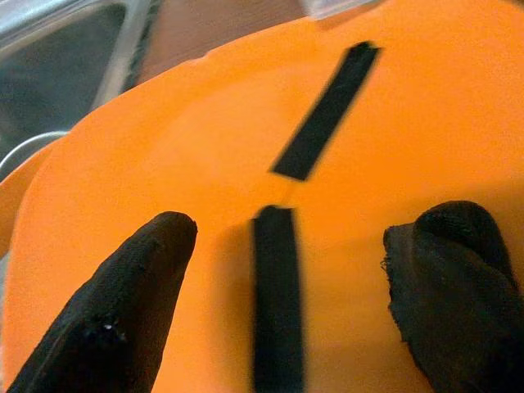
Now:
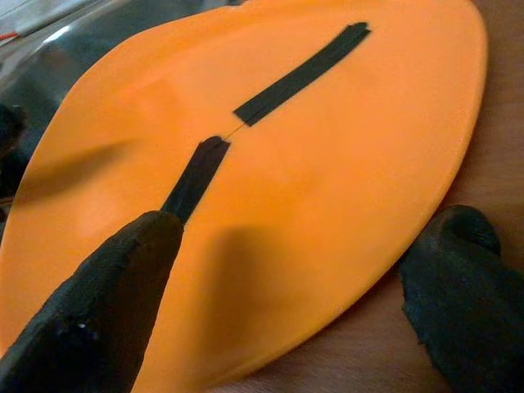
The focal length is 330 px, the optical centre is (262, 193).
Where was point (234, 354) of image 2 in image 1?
out of view
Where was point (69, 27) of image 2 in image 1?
out of view
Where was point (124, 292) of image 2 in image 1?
on the gripper
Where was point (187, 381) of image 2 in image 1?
out of view
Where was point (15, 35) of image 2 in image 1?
out of view
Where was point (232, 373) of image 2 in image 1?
out of view
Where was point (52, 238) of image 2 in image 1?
out of view
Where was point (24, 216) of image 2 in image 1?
out of view
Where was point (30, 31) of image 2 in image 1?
out of view
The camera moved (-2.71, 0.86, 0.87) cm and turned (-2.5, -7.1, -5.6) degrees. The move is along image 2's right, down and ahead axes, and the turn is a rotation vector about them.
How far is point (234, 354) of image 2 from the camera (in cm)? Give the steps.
Match in image 1: out of view, so can't triangulate
Estimated depth ~ 9.2 cm
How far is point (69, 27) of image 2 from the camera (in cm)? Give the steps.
Match in image 1: out of view, so can't triangulate
Estimated depth ~ 47.2 cm
